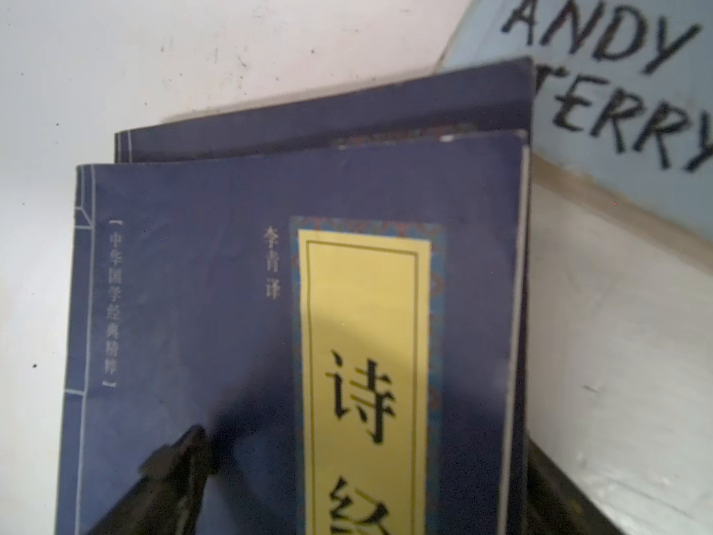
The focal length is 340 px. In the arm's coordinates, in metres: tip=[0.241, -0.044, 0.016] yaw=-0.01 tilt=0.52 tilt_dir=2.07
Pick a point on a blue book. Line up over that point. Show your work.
Blue book: at (177, 290)
Where the gripper would land: (346, 439)
Gap right in the picture: about -0.052 m
Gap up in the picture: about 0.038 m
Picture right, in the arm's axes = (cos(yaw), sin(yaw)) = (cos(-0.01), sin(-0.01)) = (1.000, -0.010)
Picture up, in the arm's axes = (-sin(yaw), cos(yaw)) = (0.010, 1.000)
Move = gap right * picture right + gap up * picture up = -0.052 * (1.000, -0.010) + 0.038 * (0.010, 1.000) = (-0.052, 0.039) m
Target = tip + move = (0.241, -0.044) + (-0.052, 0.039) = (0.189, -0.005) m
Distance to move = sqrt((-0.052)^2 + 0.039^2) = 0.065 m
Lined up to begin with (within 0.02 m)? 0.065 >= 0.02, so no
